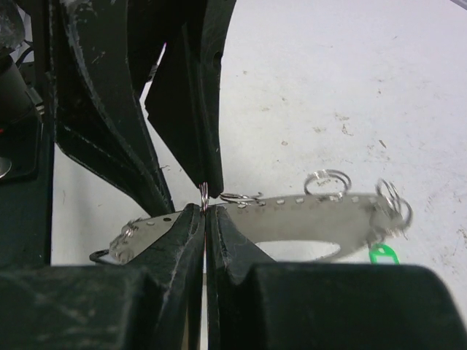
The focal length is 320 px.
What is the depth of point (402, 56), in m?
0.462
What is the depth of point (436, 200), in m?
0.301
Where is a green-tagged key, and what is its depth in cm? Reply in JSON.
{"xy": [382, 254], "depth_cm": 26.3}
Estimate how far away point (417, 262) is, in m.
0.261
